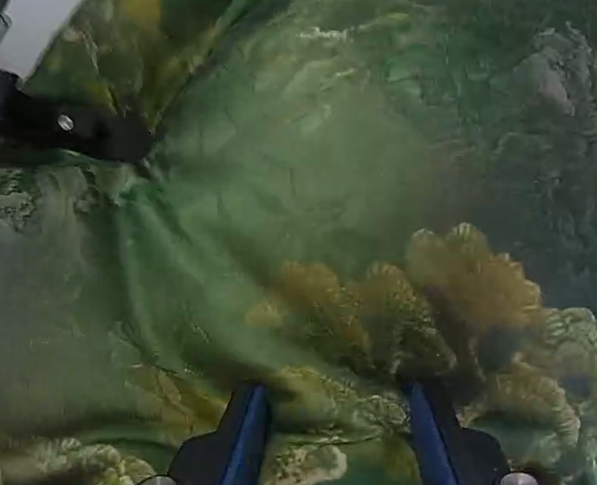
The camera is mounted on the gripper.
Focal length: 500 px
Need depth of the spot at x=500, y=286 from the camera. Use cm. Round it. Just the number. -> 11
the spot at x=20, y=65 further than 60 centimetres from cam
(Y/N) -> Y.
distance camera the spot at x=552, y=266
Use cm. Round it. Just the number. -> 11
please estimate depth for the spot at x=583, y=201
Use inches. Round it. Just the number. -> 5
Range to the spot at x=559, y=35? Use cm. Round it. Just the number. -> 13
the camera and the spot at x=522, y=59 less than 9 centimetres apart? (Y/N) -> N.
